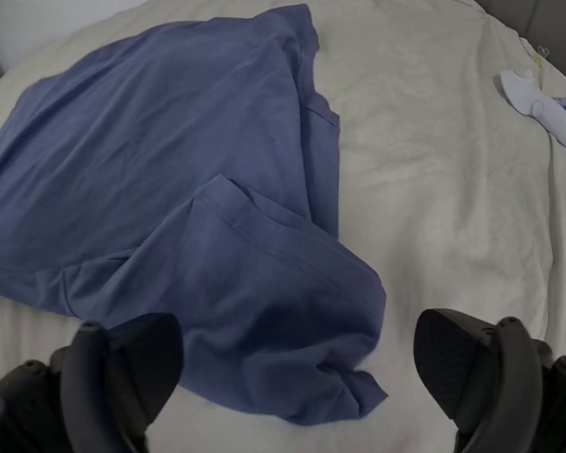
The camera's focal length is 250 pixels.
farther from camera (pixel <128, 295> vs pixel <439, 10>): pixel <439, 10>
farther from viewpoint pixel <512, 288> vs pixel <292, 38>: pixel <292, 38>
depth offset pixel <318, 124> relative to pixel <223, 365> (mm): 74
